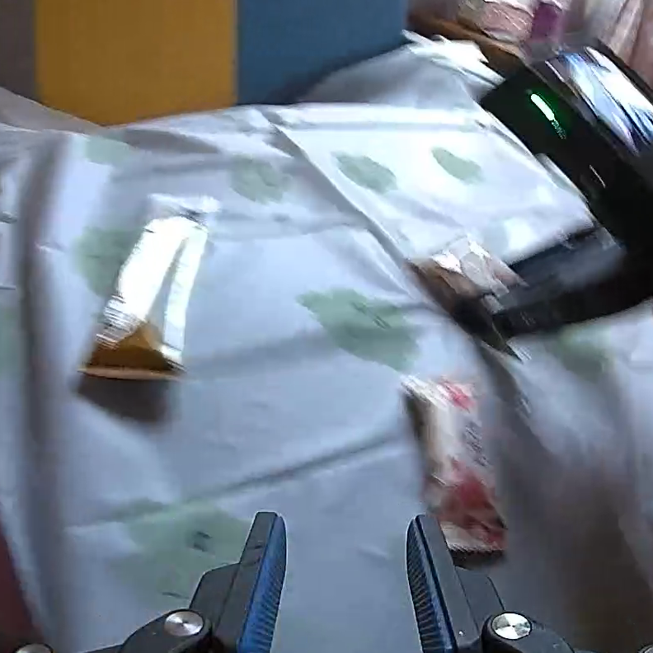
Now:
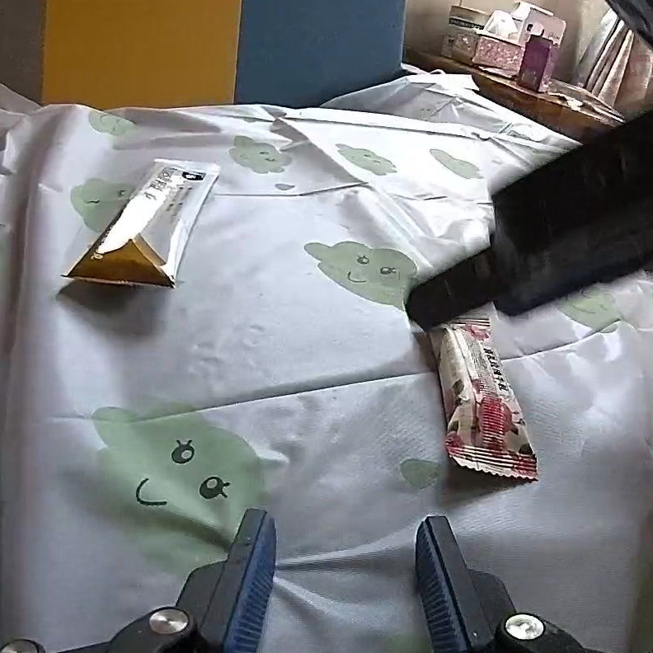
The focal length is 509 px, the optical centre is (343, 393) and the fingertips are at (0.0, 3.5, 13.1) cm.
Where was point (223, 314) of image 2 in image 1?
[228, 391]
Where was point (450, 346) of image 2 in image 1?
[435, 421]
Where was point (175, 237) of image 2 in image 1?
[177, 306]
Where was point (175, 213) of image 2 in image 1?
[176, 277]
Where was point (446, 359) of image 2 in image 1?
[431, 434]
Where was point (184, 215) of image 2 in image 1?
[185, 275]
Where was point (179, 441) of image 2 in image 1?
[196, 530]
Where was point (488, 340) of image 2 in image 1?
[470, 408]
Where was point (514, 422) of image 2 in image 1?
[488, 498]
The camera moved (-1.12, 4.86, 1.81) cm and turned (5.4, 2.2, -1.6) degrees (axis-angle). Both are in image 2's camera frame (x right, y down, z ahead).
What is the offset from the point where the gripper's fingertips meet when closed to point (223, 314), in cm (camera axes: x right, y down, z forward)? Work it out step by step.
In image 1: (228, 391)
Lens distortion: small
Corrected for the turn = (228, 391) rotated by (-5.4, -2.2, 1.6) degrees = (206, 436)
Disparity in y = 436 - 314 = 122 px
Pixels from centre = 436 - 393 = 43 px
Depth = (focal length * move down - pixels from centre * move ahead) / disparity = (509 * 4.86 - 43 * 1.81) / 122 = (2473.74 - 77.83) / 122 = 2395.91 / 122 = 19.6 cm
Right of the camera = (x - centre x) * depth / focal length = (223 - 343) * 19.6 / 509 = -4.6 cm
Down from the camera = (y - centre y) * depth / focal length = (314 - 393) * 19.6 / 509 = -3.0 cm
Offset = (right, down, depth) - fingertips = (-4.6, -3.0, 19.6) - (0.0, 3.5, 13.1) = (-4.6, -6.5, 6.5) cm
Would the fingertips close on that exact spot? no
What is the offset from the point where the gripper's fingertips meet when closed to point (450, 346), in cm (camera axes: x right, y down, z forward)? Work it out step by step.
In image 1: (435, 421)
Lens distortion: small
Corrected for the turn = (435, 421) rotated by (-5.4, -2.2, 1.6) degrees = (414, 471)
Disparity in y = 471 - 346 = 125 px
Pixels from centre = 471 - 393 = 78 px
Depth = (focal length * move down - pixels from centre * move ahead) / disparity = (509 * 4.86 - 78 * 1.81) / 125 = (2473.74 - 141.18) / 125 = 2332.56 / 125 = 18.7 cm
Right of the camera = (x - centre x) * depth / focal length = (450 - 343) * 18.7 / 509 = 3.9 cm
Down from the camera = (y - centre y) * depth / focal length = (346 - 393) * 18.7 / 509 = -1.7 cm
Offset = (right, down, depth) - fingertips = (3.9, -1.7, 18.7) - (0.0, 3.5, 13.1) = (3.9, -5.2, 5.6) cm
Would the fingertips close on that exact spot? no
